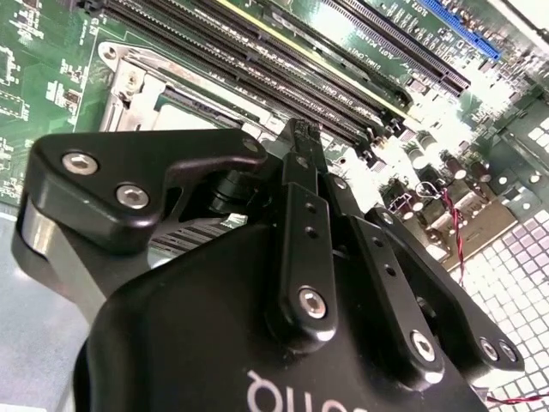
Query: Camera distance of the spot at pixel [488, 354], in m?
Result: 0.087 m or so.
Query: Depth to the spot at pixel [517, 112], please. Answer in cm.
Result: Maybe 17.4 cm.
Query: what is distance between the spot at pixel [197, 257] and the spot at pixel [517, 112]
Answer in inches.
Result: It's about 7.3 in.
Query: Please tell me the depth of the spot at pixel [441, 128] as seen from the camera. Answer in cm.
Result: Its depth is about 17.9 cm.
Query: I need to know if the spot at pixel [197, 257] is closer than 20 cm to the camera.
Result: Yes
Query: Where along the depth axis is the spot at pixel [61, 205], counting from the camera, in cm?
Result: Approximately 7.0 cm.
